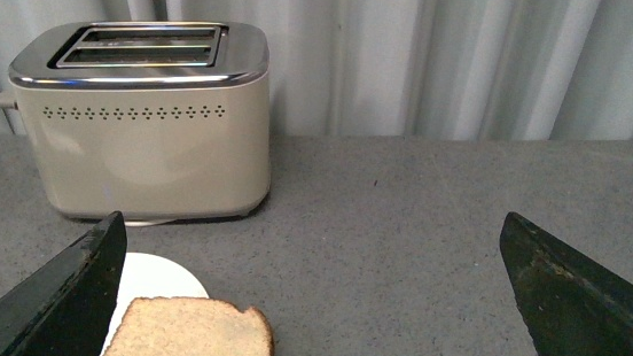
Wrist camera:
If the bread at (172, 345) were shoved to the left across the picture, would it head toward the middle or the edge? the edge
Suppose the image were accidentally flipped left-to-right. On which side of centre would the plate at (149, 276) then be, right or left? right
